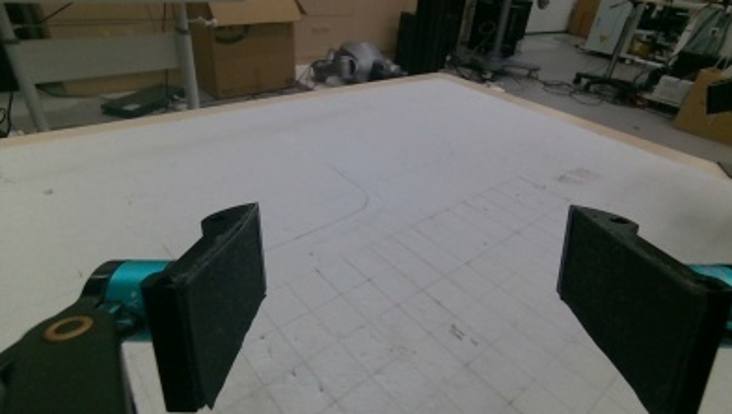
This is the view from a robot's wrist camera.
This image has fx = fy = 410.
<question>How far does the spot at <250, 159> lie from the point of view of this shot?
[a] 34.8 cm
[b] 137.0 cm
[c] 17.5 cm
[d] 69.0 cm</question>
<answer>a</answer>
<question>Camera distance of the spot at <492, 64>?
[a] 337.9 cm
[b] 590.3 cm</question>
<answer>a</answer>
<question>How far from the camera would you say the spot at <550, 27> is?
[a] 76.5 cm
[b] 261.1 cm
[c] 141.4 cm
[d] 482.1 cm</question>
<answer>d</answer>
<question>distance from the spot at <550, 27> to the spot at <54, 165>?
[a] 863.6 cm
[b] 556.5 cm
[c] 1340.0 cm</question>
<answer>b</answer>
